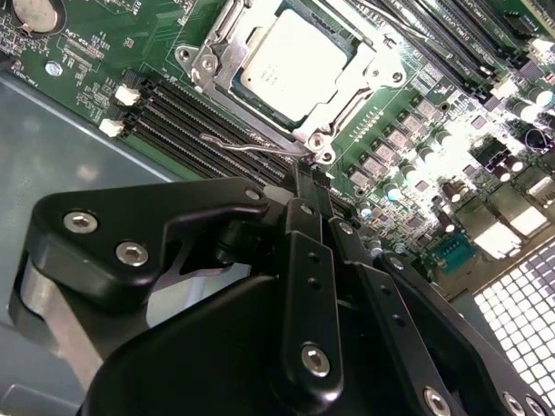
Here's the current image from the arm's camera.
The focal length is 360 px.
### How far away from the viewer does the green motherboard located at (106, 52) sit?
7.1 in

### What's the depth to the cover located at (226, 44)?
6.8 in

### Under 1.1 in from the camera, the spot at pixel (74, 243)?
no

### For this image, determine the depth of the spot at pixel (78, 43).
7.0 in

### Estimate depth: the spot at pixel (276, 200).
5.1 in

